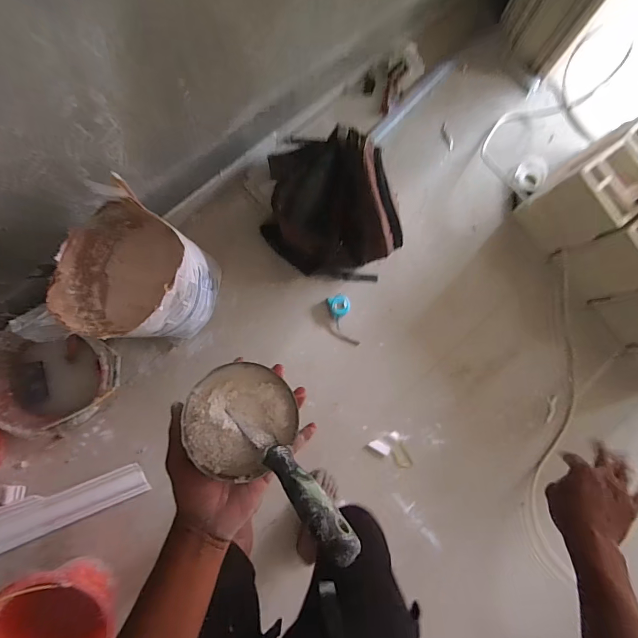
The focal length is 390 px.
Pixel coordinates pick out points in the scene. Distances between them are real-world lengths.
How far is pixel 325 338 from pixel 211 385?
0.883 m

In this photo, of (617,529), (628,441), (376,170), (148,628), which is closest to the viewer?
(148,628)

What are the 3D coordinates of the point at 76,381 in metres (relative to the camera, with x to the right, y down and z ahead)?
(-0.695, 0.179, 1.106)

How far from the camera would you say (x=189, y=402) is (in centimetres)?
35.2

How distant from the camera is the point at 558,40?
1.405m

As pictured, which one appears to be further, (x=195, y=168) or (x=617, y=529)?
(x=195, y=168)

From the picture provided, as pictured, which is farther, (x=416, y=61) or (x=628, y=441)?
(x=628, y=441)

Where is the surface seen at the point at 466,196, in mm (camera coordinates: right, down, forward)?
(537, -444, 1402)

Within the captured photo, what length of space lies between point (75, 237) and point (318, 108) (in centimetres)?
89.1

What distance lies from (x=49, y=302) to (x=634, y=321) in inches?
67.89

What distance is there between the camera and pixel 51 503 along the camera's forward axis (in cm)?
116.2

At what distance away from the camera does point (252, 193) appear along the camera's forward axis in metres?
1.252

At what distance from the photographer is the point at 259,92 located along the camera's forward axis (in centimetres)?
96.3

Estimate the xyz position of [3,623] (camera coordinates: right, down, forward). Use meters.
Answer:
(-0.742, 0.716, 0.907)

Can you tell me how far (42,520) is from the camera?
45.90 inches

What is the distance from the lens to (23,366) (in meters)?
1.009

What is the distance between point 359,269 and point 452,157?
1.899 ft

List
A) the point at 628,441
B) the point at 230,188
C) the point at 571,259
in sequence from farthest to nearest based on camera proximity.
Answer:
the point at 628,441
the point at 571,259
the point at 230,188

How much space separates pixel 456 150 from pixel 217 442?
1426mm

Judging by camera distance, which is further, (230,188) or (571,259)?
(571,259)

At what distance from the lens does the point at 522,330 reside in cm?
145.8

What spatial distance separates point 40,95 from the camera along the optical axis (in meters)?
0.549

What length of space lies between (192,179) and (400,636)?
1095 mm
